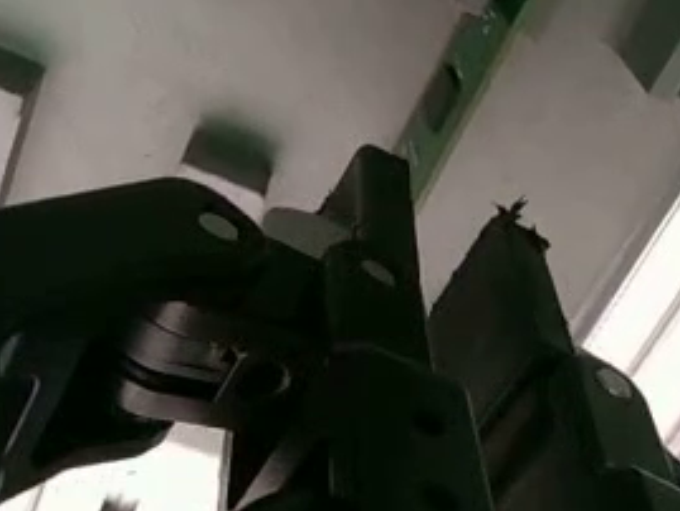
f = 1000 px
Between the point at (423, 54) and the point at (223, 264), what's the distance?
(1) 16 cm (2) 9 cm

2

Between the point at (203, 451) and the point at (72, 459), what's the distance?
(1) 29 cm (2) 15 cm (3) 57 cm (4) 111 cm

2

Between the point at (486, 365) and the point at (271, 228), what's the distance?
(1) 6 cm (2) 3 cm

2

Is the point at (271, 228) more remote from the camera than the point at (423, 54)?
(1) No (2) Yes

1

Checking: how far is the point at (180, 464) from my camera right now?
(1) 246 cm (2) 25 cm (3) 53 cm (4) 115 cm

2

